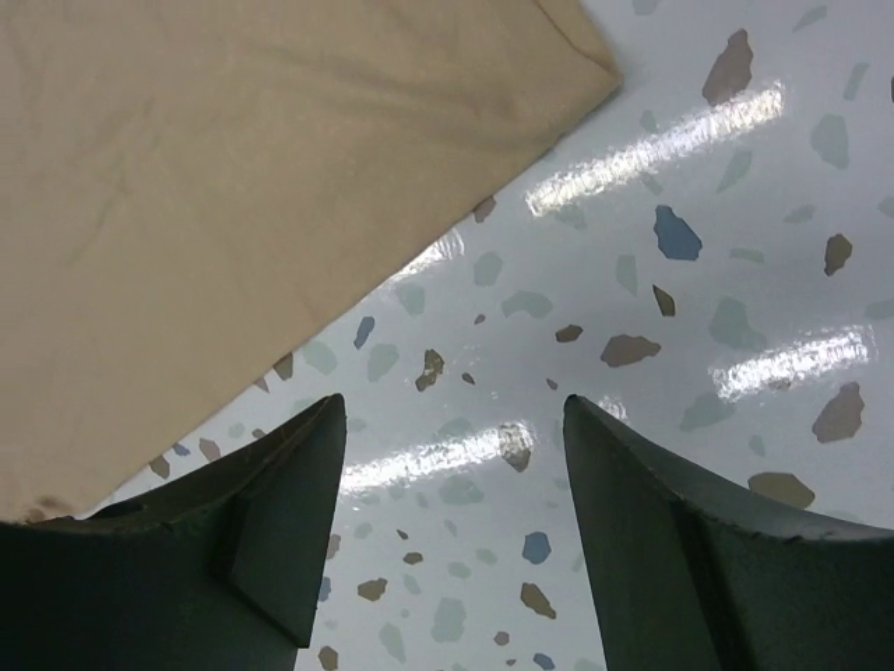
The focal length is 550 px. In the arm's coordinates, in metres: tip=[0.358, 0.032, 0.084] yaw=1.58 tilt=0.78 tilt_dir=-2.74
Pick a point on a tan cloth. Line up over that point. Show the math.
Tan cloth: at (231, 164)
Where the gripper would land: (520, 359)
Gap right in the image ≈ -0.130 m
Gap up in the image ≈ 0.080 m
Image right, in the arm's axes = (cos(yaw), sin(yaw)) = (cos(1.58), sin(1.58)) = (-0.009, 1.000)
Image up, in the arm's axes = (-sin(yaw), cos(yaw)) = (-1.000, -0.009)
Move = gap right · image right + gap up · image up = -0.130 · (-0.009, 1.000) + 0.080 · (-1.000, -0.009) = (-0.079, -0.131) m
New position = tip + move = (0.358, 0.032) + (-0.079, -0.131) = (0.279, -0.099) m
Length of the move = √((-0.079)² + (-0.131)²) = 0.153 m
Lined up to begin with (within 0.02 m)? 0.153 ≥ 0.02, so no
